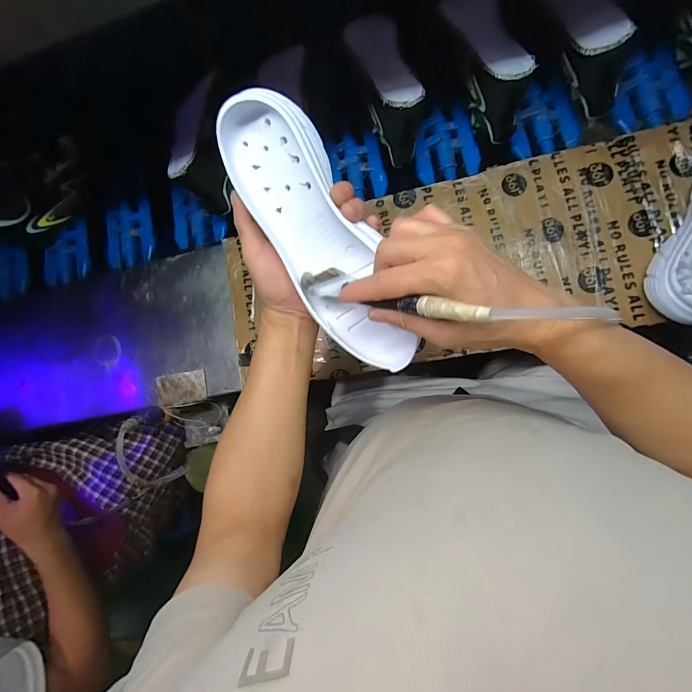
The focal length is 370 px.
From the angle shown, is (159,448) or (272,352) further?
(159,448)

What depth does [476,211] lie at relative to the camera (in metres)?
0.512

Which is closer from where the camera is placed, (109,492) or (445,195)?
(445,195)

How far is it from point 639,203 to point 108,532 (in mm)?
1000

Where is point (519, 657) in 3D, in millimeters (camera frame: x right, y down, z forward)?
(70, 126, 149)

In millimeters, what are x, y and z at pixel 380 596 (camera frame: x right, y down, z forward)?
(17, 120, 178)

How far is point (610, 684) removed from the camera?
0.134m

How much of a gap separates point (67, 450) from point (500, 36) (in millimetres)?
993

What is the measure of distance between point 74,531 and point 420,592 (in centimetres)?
69.8

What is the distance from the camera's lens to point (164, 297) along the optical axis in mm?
613

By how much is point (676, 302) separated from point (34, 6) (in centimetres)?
116.7

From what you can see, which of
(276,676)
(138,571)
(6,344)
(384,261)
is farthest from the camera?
(138,571)

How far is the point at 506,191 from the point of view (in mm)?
509

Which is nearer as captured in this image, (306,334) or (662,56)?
(306,334)

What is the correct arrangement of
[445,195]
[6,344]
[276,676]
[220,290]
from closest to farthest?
[276,676] → [445,195] → [220,290] → [6,344]

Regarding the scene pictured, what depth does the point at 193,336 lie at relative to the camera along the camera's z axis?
0.598 m

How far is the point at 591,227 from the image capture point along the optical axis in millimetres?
486

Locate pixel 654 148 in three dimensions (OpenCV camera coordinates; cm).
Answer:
(40.3, -25.7, 48.2)

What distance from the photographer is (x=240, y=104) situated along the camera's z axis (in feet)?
1.036

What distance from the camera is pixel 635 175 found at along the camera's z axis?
48.2 centimetres

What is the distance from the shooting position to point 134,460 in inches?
29.24

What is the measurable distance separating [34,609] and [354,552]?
27.78 inches

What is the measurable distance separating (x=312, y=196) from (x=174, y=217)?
1.440 feet
